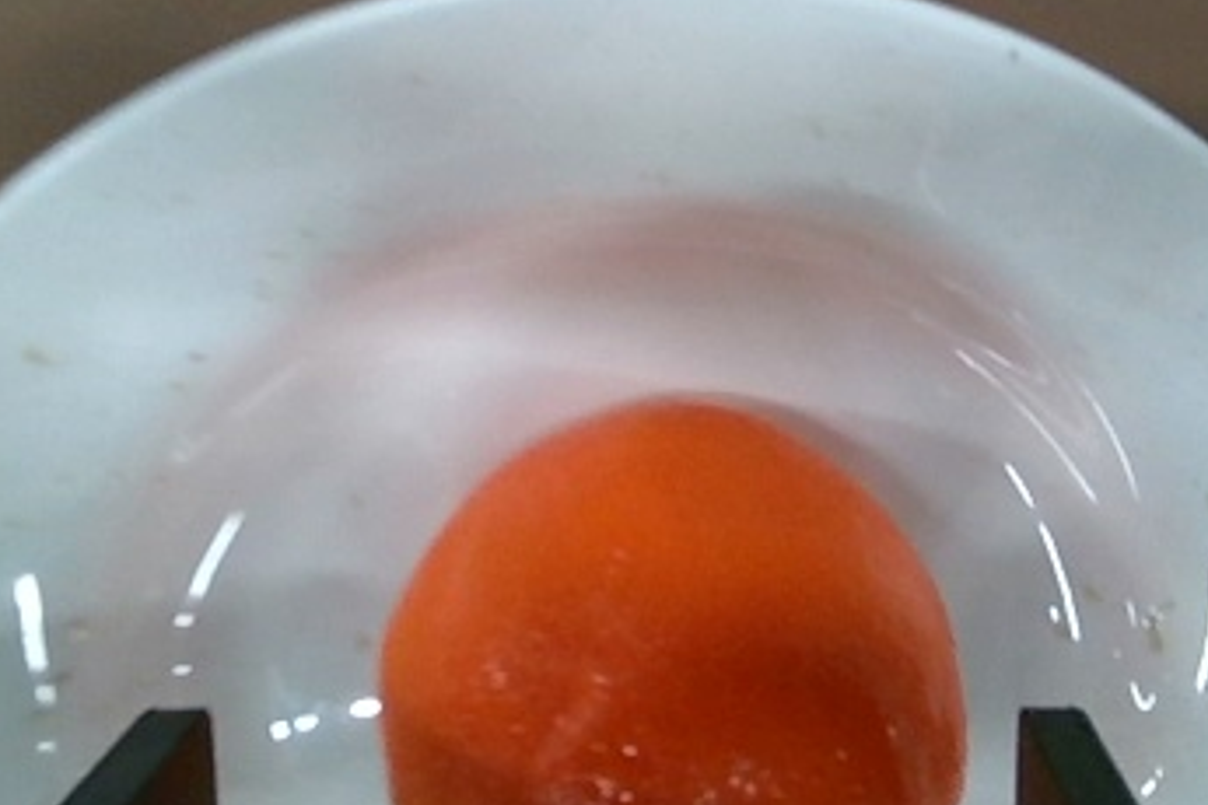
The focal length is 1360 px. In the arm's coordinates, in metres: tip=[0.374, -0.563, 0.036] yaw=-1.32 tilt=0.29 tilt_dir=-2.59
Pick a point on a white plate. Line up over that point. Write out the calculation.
White plate: at (138, 456)
Spot straight below the gripper: (619, 737)
Gap right in the picture: about -0.062 m
Gap up in the picture: about 0.025 m
Picture right, in the arm's axes = (cos(yaw), sin(yaw)) = (cos(-1.32), sin(-1.32)) = (0.248, -0.969)
Picture up, in the arm's axes = (-sin(yaw), cos(yaw)) = (0.969, 0.248)
Move = gap right * picture right + gap up * picture up = -0.062 * (0.248, -0.969) + 0.025 * (0.969, 0.248) = (0.009, 0.066) m
Goal = tip + move = (0.374, -0.563) + (0.009, 0.066) = (0.383, -0.497) m
Length of the move = sqrt(0.009^2 + 0.066^2) = 0.067 m
Already lined up (within 0.02 m)? 0.067 >= 0.02, so no
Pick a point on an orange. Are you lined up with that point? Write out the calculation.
Orange: at (674, 701)
Spot straight below the gripper: (619, 737)
Gap right in the picture: about 0.006 m
Gap up in the picture: about 0.016 m
Picture right, in the arm's axes = (cos(yaw), sin(yaw)) = (cos(-1.32), sin(-1.32)) = (0.248, -0.969)
Picture up, in the arm's axes = (-sin(yaw), cos(yaw)) = (0.969, 0.248)
Move = gap right * picture right + gap up * picture up = 0.006 * (0.248, -0.969) + 0.016 * (0.969, 0.248) = (0.017, -0.002) m
Goal = tip + move = (0.374, -0.563) + (0.017, -0.002) = (0.391, -0.565) m
Length of the move = sqrt(0.017^2 + (-0.002)^2) = 0.017 m
Lined up (within 0.02 m)? 0.017 < 0.02, so yes
